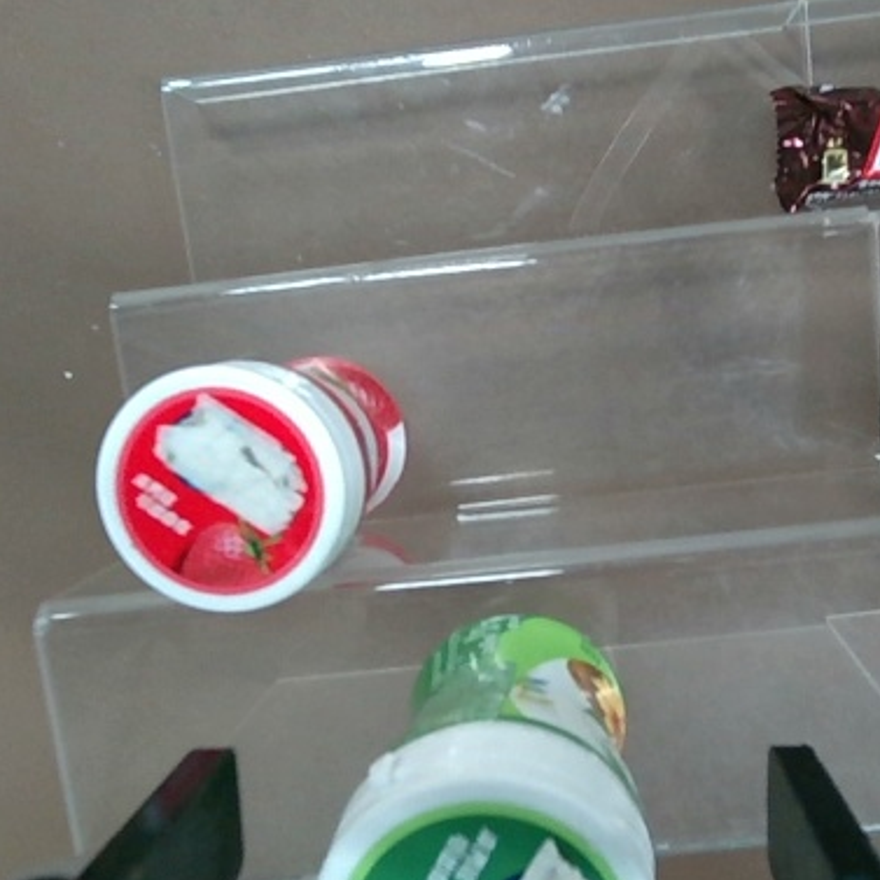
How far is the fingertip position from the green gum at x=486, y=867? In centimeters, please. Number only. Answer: 2.2
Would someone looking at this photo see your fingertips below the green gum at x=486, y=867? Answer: no
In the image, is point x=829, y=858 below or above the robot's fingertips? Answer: below
